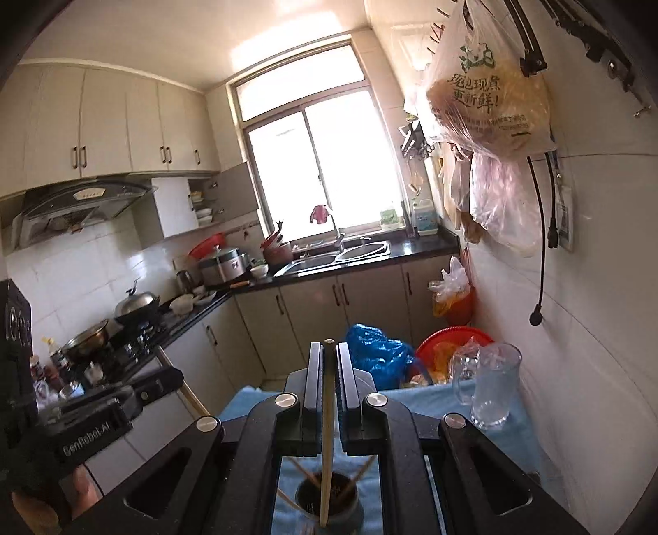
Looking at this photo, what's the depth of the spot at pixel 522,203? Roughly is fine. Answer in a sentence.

That's 0.4 meters.

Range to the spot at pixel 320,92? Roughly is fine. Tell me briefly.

Roughly 1.6 meters.

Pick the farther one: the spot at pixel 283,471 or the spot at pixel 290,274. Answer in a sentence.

The spot at pixel 290,274 is further.

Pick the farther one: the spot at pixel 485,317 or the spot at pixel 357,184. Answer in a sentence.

I'd go with the spot at pixel 357,184.

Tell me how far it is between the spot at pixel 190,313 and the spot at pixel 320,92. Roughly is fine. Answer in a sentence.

The distance is about 1.9 meters.

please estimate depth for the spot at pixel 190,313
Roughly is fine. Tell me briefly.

Roughly 1.3 meters from the viewpoint.

